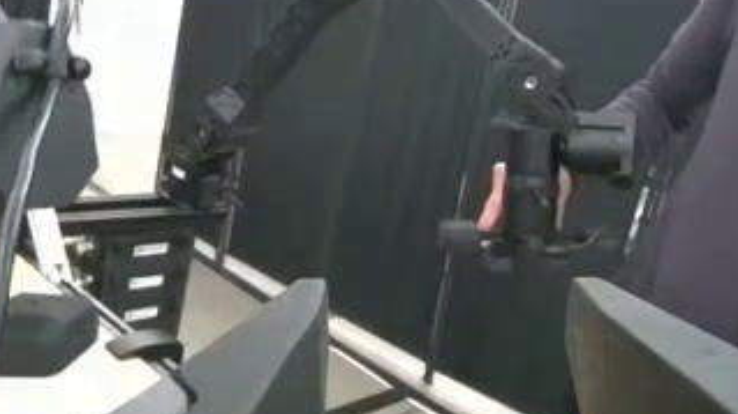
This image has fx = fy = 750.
Pixel column 364, row 72 — depth?
a: 14.0 feet
b: 7.8 feet
Answer: b
Pixel column 385, row 308 — depth?
a: 11.7 feet
b: 7.8 feet
Answer: b
Pixel column 419, row 197 — depth?
a: 3.9 feet
b: 7.4 feet
Answer: b
Pixel column 380, row 174 — depth?
a: 4.6 feet
b: 2.8 feet
c: 7.7 feet
Answer: c
Pixel column 334, row 197 — depth?
a: 2.7 feet
b: 8.2 feet
c: 4.6 feet
d: 14.3 feet
Answer: b
